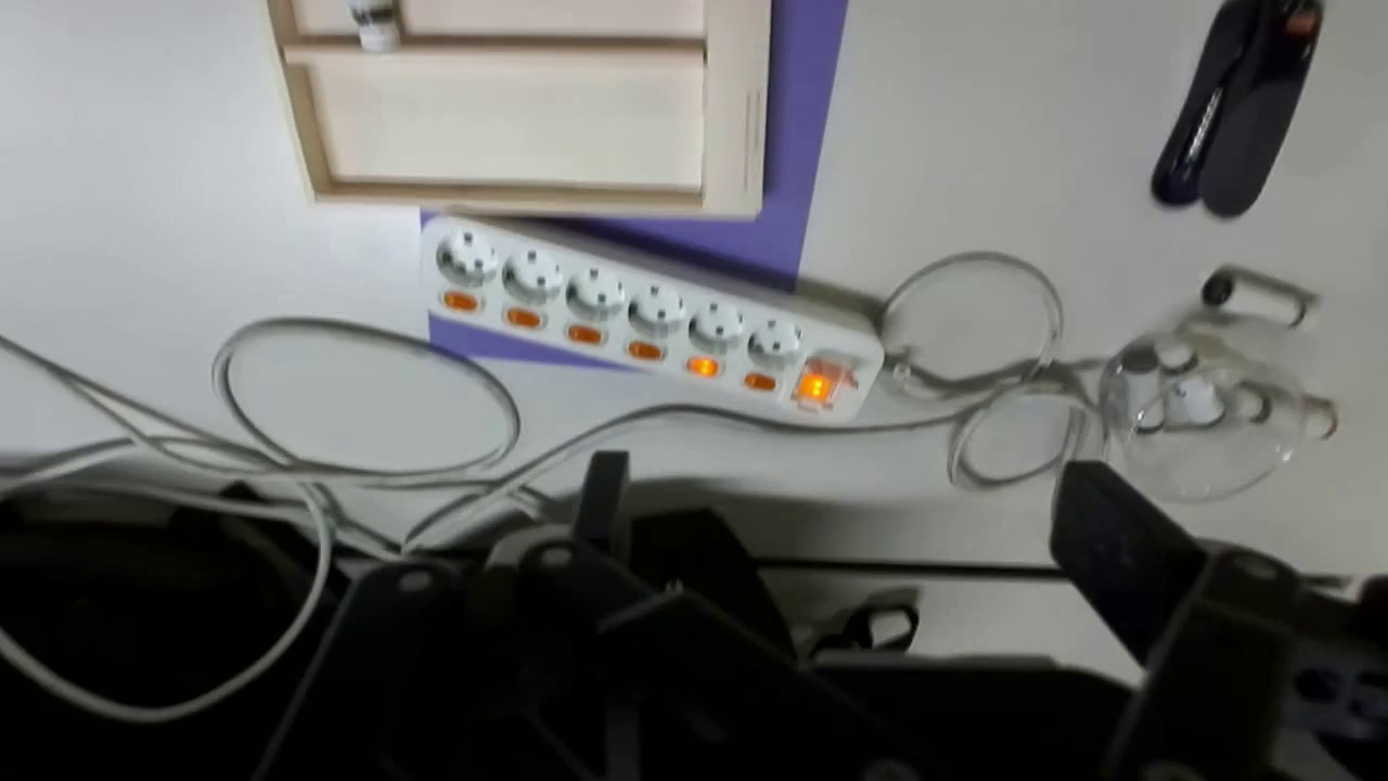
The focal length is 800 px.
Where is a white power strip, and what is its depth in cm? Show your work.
Pixel: (547, 285)
Edges: (421, 250), (875, 378)
Size in the image = sqrt((875 - 421)^2 + (378 - 250)^2) = 472 px
Actual size: about 31.3 cm
Depth = focal length * actual size / size in the image = 800 * 31.3 / 472 = 53.1 cm
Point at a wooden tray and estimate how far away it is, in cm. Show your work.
Pixel: (547, 106)
Edges: (290, 108), (765, 108)
Size in the image = 765 - 290 = 475 px
Actual size: about 28.7 cm
Depth = focal length * actual size / size in the image = 800 * 28.7 / 475 = 48.3 cm
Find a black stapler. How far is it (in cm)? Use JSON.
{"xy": [1221, 150], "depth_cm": 47.8}
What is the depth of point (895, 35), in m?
0.47
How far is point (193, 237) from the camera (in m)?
0.54
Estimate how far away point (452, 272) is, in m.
0.52
